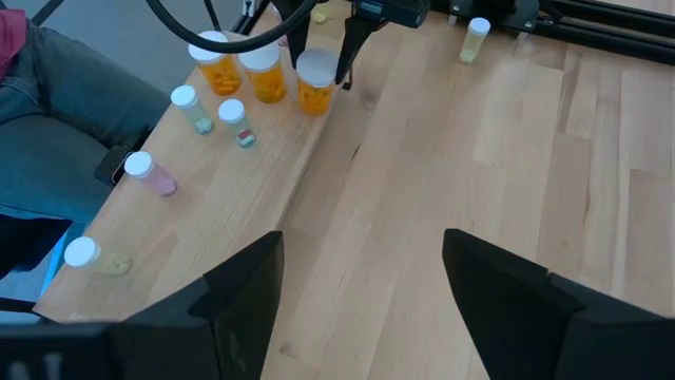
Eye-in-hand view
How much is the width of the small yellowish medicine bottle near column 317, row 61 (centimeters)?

~3.7 cm.

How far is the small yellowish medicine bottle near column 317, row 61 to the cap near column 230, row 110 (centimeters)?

~10.5 cm.

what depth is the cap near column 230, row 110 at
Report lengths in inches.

~14.0 in.

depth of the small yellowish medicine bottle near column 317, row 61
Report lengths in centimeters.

~36.1 cm.

